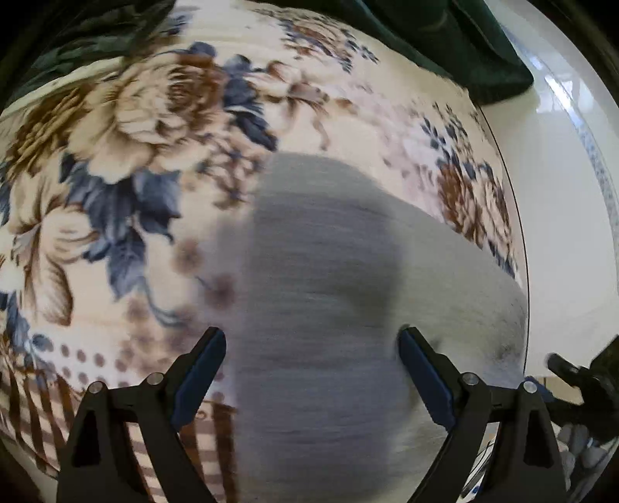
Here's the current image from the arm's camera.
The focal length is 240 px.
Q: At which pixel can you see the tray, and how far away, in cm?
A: Can't see any tray.
